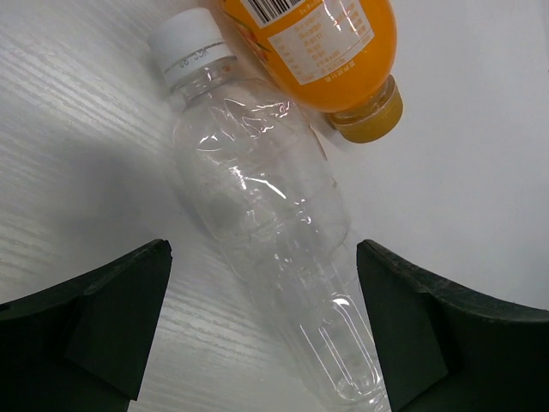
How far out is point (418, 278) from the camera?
0.098 meters

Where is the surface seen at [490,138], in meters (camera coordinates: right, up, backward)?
(0.183, 0.062, -0.285)

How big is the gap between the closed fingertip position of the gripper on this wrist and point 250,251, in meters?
0.043

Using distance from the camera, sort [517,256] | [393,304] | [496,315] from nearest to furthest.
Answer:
[496,315]
[393,304]
[517,256]

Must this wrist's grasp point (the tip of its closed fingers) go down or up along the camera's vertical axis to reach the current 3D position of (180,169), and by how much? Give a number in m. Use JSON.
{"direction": "up", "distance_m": 0.037}

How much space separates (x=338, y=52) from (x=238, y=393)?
193 millimetres

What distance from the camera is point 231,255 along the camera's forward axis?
0.187 m

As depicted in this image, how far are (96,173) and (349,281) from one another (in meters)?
0.160

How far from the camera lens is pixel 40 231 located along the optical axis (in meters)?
0.144

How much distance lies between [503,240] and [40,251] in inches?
14.20

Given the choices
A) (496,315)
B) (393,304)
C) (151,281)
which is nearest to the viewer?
(496,315)

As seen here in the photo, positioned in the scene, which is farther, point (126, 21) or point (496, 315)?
point (126, 21)

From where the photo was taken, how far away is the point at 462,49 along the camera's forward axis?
0.254 metres

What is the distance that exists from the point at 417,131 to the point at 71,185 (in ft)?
0.723

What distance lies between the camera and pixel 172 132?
0.538 feet

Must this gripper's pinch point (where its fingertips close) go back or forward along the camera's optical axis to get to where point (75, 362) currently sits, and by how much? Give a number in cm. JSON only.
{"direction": "back", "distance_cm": 6.9}

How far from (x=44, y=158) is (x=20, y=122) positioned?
0.053 ft

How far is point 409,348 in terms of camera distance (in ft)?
0.313

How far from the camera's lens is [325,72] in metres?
0.140

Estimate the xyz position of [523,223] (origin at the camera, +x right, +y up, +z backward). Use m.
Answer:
(0.244, -0.013, -0.328)

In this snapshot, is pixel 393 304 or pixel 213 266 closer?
pixel 393 304

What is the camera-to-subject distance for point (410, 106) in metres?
0.236

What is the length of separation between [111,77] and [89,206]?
0.192ft

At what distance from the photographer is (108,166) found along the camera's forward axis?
6.01 inches

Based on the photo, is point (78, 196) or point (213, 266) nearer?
point (78, 196)

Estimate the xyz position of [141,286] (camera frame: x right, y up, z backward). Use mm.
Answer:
(-49, -27, -119)

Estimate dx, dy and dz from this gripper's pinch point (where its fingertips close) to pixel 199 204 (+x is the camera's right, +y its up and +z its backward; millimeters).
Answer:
(-34, 19, -22)
